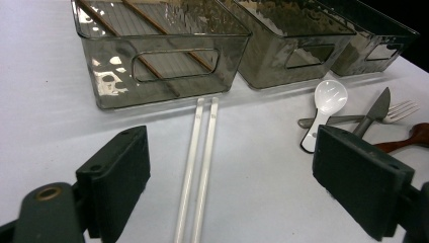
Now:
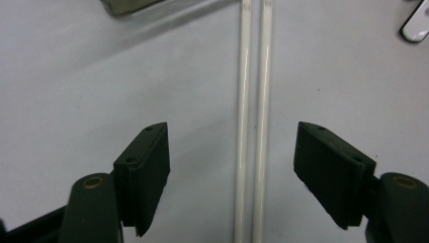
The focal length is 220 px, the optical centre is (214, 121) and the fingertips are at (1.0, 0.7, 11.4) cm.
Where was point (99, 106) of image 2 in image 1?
[65, 170]
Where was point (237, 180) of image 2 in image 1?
out of view
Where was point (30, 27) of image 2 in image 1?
[31, 107]
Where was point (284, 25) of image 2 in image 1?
[224, 131]
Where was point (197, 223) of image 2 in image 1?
out of view
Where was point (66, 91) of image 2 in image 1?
[40, 154]
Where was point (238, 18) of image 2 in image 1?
[191, 123]
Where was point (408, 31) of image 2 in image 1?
[305, 145]
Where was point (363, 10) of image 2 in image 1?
[277, 129]
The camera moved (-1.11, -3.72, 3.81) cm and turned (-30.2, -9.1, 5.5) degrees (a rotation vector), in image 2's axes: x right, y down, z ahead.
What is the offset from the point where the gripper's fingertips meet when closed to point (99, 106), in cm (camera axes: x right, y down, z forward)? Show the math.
In image 1: (65, 170)
Lens distortion: small
With the camera's turn undone = (65, 170) rotated by (30.2, 9.1, -5.5) degrees = (110, 64)
Shift in y = 64 - 106 = -42 px
Pixels from centre = 64 - 121 = -57 px
Depth = (focal length * move down - pixels from centre * move ahead) / shift = (220 * (-3.72) - (-57) * 3.81) / (-42) = (-818.4 - (-217.17)) / (-42) = -601.23 / (-42) = 14.3 cm
Right of the camera = (x - centre x) * depth / focal length = (99 - 214) * 14.3 / 220 = -7.5 cm
Down from the camera = (y - centre y) * depth / focal length = (106 - 121) * 14.3 / 220 = -1.0 cm
Offset = (right, down, depth) - fingertips = (-7.5, -1.0, 14.3) - (1.0, 0.7, 11.4) = (-8.5, -1.7, 2.9) cm
Would the fingertips close on that exact spot? no
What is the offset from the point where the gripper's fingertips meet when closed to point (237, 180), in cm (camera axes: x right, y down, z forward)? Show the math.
In image 1: out of view, so can't triangulate
Depth by eye: about 13.3 cm
Right of the camera = (x - centre x) * depth / focal length = (237 - 214) * 13.3 / 220 = 1.4 cm
Down from the camera = (y - centre y) * depth / focal length = (180 - 121) * 13.3 / 220 = 3.6 cm
Offset = (right, down, depth) - fingertips = (1.4, 3.6, 13.3) - (1.0, 0.7, 11.4) = (0.4, 2.9, 1.9) cm
Would the fingertips close on that exact spot? no
